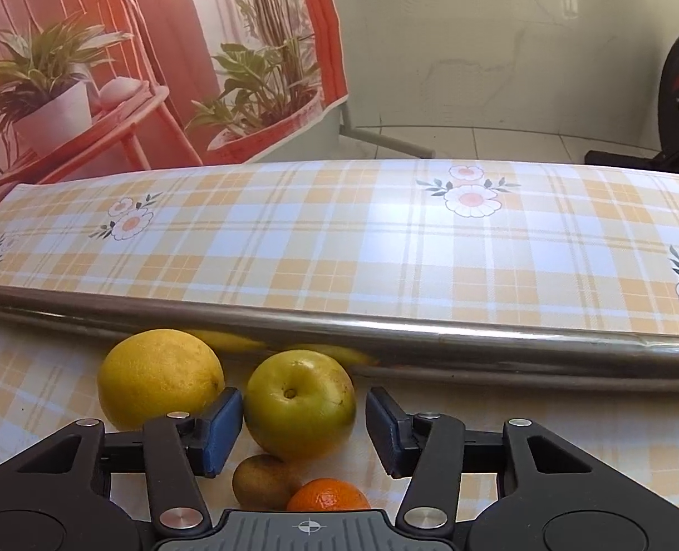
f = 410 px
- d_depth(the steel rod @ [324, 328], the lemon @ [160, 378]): 2.9 cm
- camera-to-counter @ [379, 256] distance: 25.0 cm
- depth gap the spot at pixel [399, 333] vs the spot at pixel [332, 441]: 2.8 cm
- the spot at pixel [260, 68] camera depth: 82.6 cm
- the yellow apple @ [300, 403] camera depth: 14.8 cm
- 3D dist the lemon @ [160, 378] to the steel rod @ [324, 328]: 7.5 cm
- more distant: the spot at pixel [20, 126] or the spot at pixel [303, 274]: the spot at pixel [20, 126]
